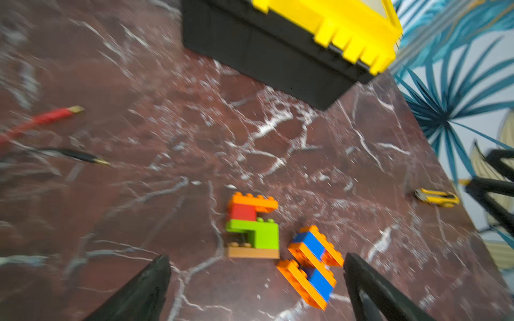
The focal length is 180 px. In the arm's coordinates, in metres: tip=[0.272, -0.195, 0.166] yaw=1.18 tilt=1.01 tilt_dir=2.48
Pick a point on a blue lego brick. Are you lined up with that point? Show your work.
Blue lego brick: at (306, 237)
Going straight down, the gripper lands at: (206, 261)
Offset right in the image: about 0.126 m
Offset up in the image: about 0.027 m
Image right, in the arm's axes = (cos(yaw), sin(yaw)) = (cos(1.18), sin(1.18)) = (0.381, 0.925)
Image up, in the arm's axes = (-sin(yaw), cos(yaw)) = (-0.925, 0.381)
Move = offset right * image right + offset up * image up = 0.126 * (0.381, 0.925) + 0.027 * (-0.925, 0.381) = (0.023, 0.127) m
New position = tip + move = (0.272, -0.195) + (0.023, 0.127) = (0.295, -0.068) m
Distance to move = sqrt(0.023^2 + 0.127^2) = 0.129 m
Lined up (within 0.02 m)? 0.129 >= 0.02, so no
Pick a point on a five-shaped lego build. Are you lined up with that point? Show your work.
Five-shaped lego build: at (313, 281)
Going straight down, the gripper lands at: (206, 261)
Offset right in the image: about 0.130 m
Offset up in the image: about -0.021 m
Image right, in the arm's axes = (cos(yaw), sin(yaw)) = (cos(1.18), sin(1.18)) = (0.381, 0.925)
Image up, in the arm's axes = (-sin(yaw), cos(yaw)) = (-0.925, 0.381)
Move = offset right * image right + offset up * image up = 0.130 * (0.381, 0.925) + (-0.021) * (-0.925, 0.381) = (0.069, 0.112) m
New position = tip + move = (0.272, -0.195) + (0.069, 0.112) = (0.341, -0.083) m
Distance to move = sqrt(0.069^2 + 0.112^2) = 0.132 m
Lined up (within 0.02 m)? 0.132 >= 0.02, so no
